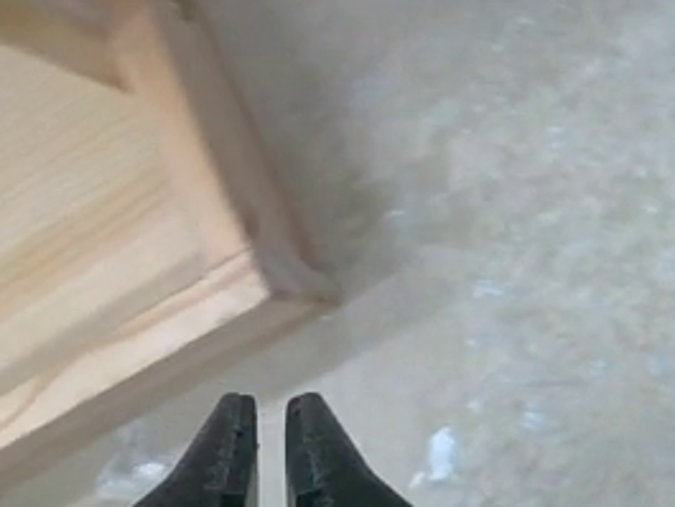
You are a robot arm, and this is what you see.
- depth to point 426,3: 0.321 m
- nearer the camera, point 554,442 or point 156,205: point 554,442
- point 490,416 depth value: 0.302 m
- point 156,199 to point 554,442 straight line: 0.156 m
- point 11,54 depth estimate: 0.377 m
